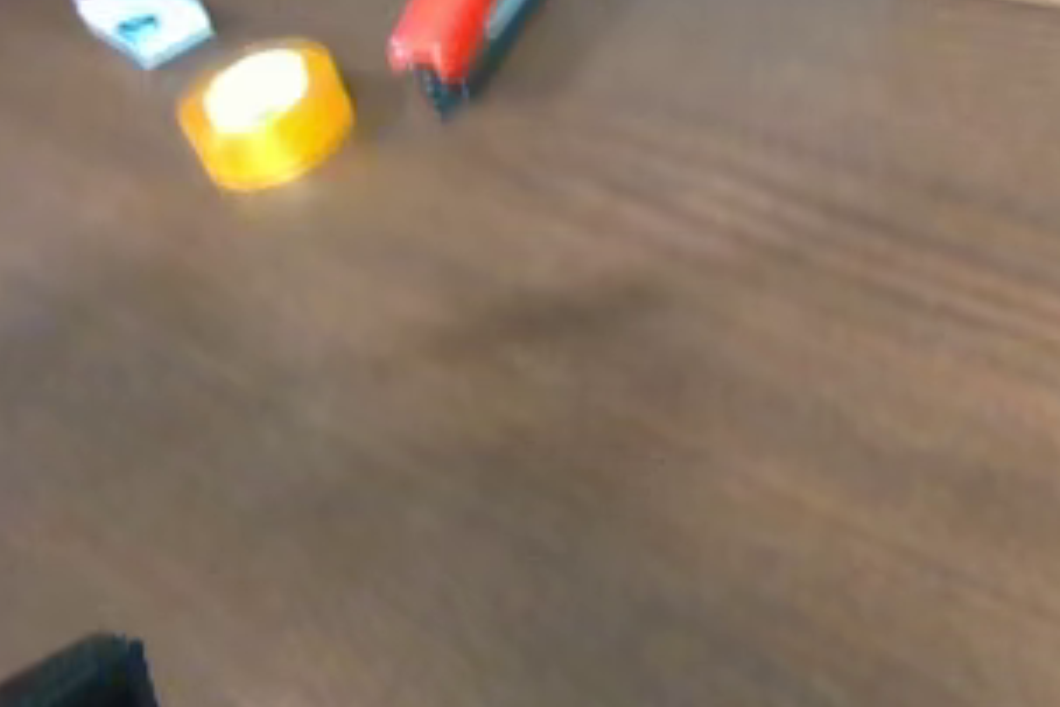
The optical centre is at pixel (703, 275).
> Give the 3D coordinates of the yellow tape roll relative to the camera origin, in inches, with the axis convention x forward, y left, z up.
(15.0, 5.8, 2.1)
